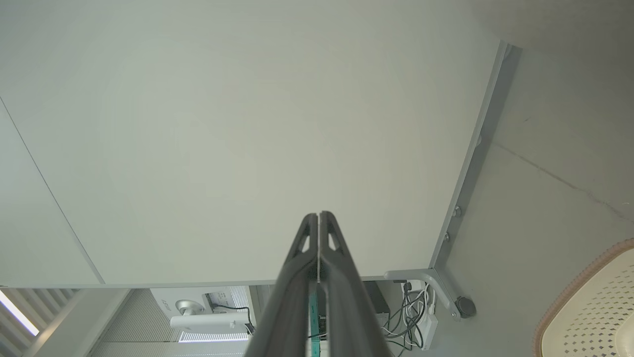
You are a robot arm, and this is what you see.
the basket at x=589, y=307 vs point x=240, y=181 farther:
Point x=240, y=181.
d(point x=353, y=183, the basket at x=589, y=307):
51.8cm.
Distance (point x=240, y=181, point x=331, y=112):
30.9cm.
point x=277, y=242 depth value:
79.7cm.
